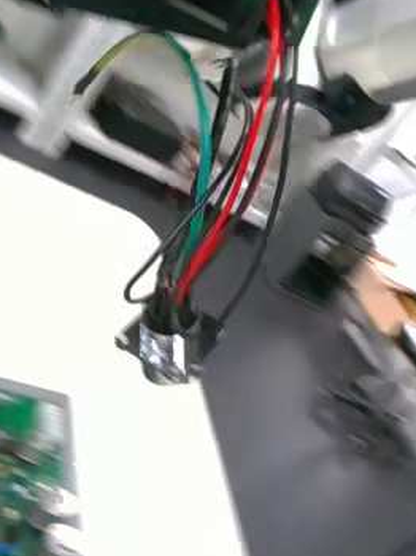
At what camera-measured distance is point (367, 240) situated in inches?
117.10

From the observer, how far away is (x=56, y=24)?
2559mm

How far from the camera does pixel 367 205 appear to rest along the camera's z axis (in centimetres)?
289.3

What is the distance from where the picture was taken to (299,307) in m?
3.074

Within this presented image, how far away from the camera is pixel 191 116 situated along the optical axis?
308.9 cm

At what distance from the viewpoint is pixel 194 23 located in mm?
228

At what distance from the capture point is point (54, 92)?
246.6 cm
